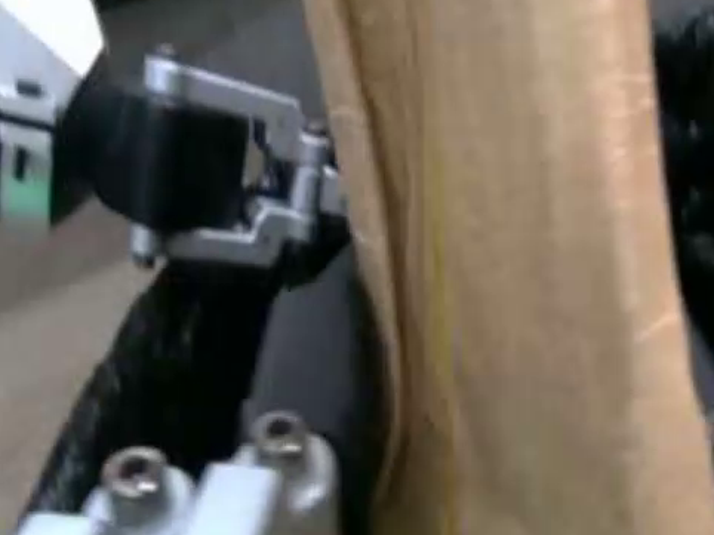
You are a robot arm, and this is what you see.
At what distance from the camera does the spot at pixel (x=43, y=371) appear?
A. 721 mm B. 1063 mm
A
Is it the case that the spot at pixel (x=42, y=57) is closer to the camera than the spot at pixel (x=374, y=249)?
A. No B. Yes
A
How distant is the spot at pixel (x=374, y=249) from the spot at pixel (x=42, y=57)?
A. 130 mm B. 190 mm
A
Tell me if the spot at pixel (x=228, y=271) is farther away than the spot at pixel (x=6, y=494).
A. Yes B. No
B
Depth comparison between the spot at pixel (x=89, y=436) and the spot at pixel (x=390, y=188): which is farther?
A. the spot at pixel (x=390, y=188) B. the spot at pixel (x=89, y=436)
B
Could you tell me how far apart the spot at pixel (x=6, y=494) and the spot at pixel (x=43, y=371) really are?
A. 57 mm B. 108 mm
B
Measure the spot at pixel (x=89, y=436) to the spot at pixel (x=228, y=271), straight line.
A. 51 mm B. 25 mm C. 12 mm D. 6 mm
A
